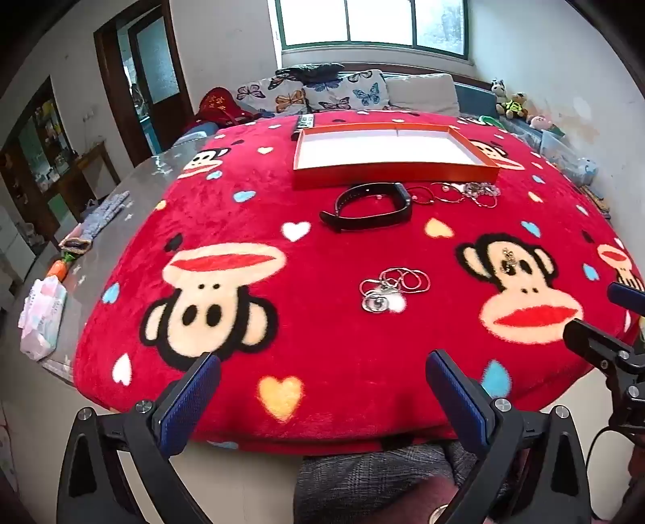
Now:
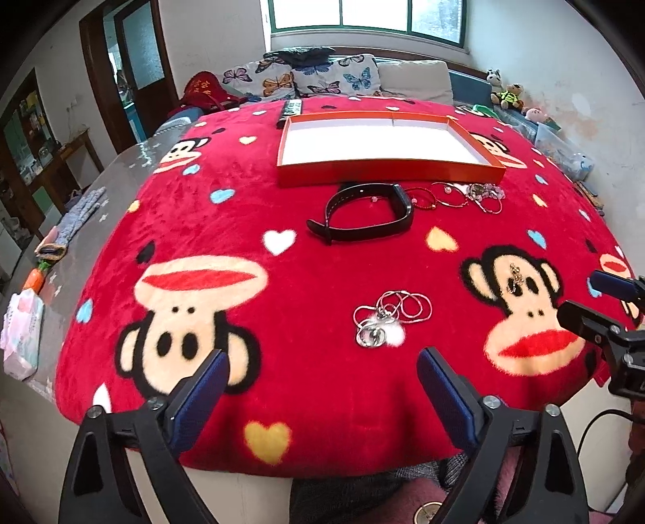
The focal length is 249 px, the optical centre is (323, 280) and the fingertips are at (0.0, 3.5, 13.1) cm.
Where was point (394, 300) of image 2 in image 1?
[395, 275]
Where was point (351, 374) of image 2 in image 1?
[358, 335]
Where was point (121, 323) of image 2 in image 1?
[148, 301]
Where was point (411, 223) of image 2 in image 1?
[411, 215]
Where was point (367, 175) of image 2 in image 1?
[373, 177]
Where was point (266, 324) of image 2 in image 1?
[283, 296]
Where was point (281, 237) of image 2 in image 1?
[297, 227]
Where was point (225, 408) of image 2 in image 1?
[243, 366]
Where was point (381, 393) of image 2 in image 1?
[385, 351]
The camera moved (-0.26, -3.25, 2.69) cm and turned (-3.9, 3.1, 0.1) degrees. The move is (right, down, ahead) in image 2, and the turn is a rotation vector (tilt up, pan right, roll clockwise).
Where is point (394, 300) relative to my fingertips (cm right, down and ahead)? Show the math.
In image 1: (395, 275)
Lens distortion: small
Corrected for the turn = (395, 275) rotated by (3.9, -3.1, -0.1) degrees = (381, 258)
Shift in y = 258 - 300 = -42 px
Pixels from centre = 258 - 280 = -22 px
Depth = (focal length * move down - pixels from centre * move ahead) / shift = (249 * (-3.25) - (-22) * 2.69) / (-42) = (-809.25 - (-59.18)) / (-42) = -750.07 / (-42) = 17.9 cm
Right of the camera ~ 5.3 cm
Down from the camera ~ 1.5 cm
Offset = (right, down, depth) - fingertips = (5.3, 1.5, 17.9) - (0.0, 3.5, 13.1) = (5.3, -2.0, 4.8) cm
Would the fingertips close on that exact spot? no
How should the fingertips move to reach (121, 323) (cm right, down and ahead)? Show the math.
In image 1: (148, 301)
Lens distortion: too large to triangulate
Depth by eye ~ 17.0 cm
Right of the camera ~ -18.6 cm
Down from the camera ~ 4.0 cm
Offset = (right, down, depth) - fingertips = (-18.6, 4.0, 17.0) - (0.0, 3.5, 13.1) = (-18.6, 0.5, 3.9) cm
Would the fingertips close on that exact spot? no
